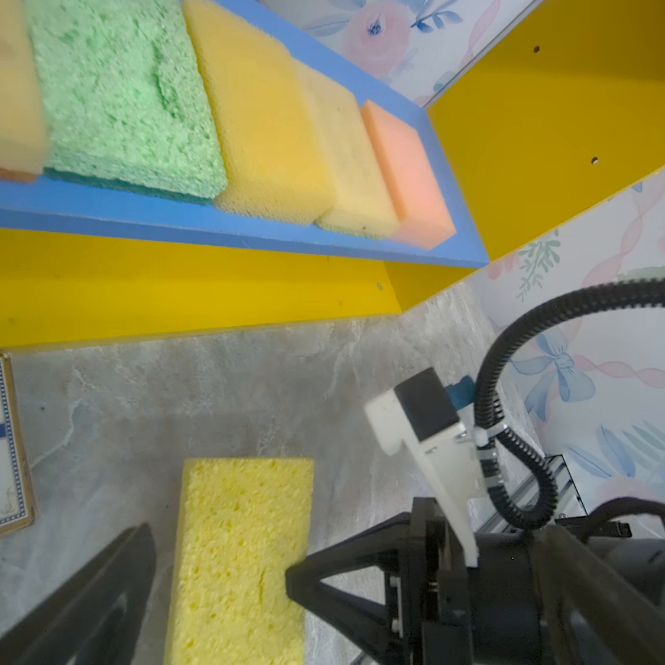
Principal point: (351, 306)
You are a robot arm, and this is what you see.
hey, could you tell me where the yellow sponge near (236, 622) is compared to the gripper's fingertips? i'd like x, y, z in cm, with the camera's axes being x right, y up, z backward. (-5.6, -9.9, -11.6)
